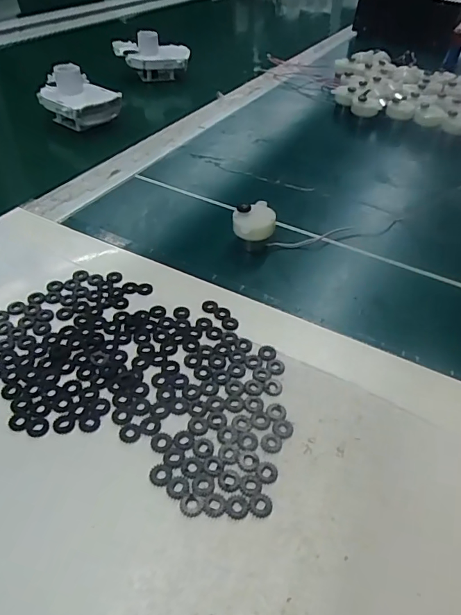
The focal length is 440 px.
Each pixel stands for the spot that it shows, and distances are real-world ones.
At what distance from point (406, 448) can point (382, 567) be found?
62mm

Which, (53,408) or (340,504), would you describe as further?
(53,408)

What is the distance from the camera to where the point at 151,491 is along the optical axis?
20.4 centimetres

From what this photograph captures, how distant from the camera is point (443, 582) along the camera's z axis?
184mm

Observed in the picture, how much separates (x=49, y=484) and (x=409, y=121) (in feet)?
1.689

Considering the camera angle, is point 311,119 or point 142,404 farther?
point 311,119

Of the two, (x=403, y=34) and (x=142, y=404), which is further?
(x=403, y=34)

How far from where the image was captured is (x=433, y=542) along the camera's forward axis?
0.195 meters

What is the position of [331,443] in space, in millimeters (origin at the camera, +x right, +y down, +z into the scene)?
(52, 69, 226)

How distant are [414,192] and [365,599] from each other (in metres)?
0.346

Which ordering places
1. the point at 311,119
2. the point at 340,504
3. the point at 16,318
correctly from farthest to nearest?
the point at 311,119 > the point at 16,318 > the point at 340,504

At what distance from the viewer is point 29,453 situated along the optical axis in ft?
0.703

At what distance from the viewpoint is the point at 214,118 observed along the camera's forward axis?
1.725 ft

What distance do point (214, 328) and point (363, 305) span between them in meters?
0.106

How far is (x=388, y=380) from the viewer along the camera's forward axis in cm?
25.9

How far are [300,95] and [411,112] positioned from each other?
15.6 cm

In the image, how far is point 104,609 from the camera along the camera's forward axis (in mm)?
171

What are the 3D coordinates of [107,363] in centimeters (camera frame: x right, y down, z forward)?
(-7.0, 3.2, 25.5)

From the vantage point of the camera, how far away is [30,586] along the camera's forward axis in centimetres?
17.5

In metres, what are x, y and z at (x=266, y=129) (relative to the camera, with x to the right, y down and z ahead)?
(0.042, -0.203, 0.506)

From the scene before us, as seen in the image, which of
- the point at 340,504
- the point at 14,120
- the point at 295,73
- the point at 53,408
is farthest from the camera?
the point at 14,120

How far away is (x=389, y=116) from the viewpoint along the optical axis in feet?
1.697

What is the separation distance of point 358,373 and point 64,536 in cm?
17.4
